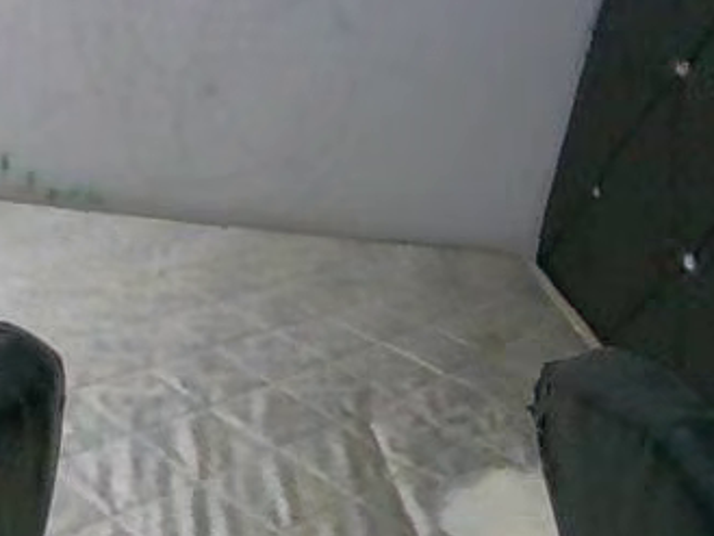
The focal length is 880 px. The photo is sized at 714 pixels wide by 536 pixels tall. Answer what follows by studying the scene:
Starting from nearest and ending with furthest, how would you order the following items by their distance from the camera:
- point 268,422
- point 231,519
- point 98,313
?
point 231,519, point 268,422, point 98,313

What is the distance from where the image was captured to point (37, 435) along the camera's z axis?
0.085m

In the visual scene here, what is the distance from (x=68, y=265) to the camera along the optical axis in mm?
1153

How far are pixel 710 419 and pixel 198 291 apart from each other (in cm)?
109.5

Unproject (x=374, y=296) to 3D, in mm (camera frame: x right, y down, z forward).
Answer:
(21, 40, 1227)

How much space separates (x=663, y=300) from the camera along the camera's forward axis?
1.060m

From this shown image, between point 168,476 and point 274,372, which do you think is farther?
point 274,372

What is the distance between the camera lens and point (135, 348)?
3.203 ft

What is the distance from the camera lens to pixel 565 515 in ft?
0.333

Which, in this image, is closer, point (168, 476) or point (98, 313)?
point (168, 476)

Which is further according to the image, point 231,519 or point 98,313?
point 98,313

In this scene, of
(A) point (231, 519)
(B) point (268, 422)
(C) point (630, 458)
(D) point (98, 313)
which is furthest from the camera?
(D) point (98, 313)

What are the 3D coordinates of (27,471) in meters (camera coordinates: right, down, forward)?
(-0.032, 0.020, 0.081)

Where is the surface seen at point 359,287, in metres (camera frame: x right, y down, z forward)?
(0.001, 0.029, 1.243)

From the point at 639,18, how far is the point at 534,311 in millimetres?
392

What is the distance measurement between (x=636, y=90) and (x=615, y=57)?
9.5cm

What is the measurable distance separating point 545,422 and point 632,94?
115.7cm

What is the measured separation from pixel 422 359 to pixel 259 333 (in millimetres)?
197

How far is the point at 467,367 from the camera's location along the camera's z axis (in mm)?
1072

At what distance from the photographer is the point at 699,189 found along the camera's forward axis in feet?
3.329

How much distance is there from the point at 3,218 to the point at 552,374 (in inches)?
50.59

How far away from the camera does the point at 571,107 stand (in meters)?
1.382

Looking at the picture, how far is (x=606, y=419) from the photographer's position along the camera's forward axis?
0.295ft
